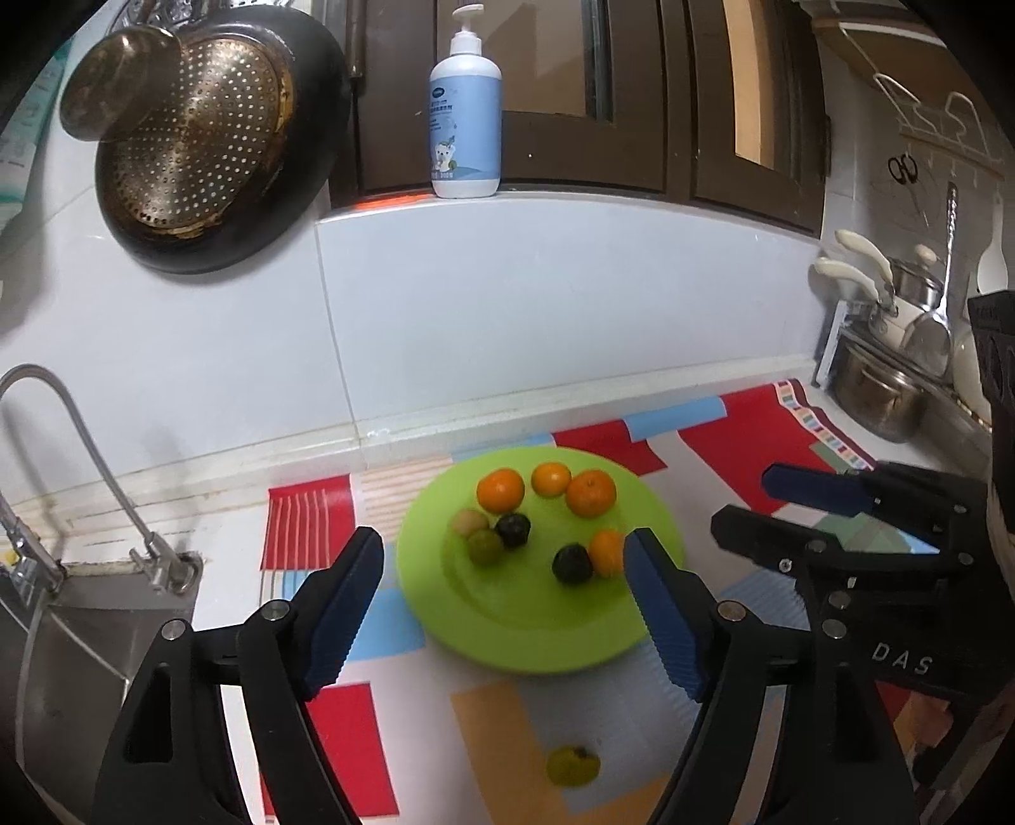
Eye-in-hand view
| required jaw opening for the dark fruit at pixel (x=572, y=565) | 27 mm. |
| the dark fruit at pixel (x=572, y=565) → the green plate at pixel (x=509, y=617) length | 56 mm. |
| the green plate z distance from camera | 244 mm. |
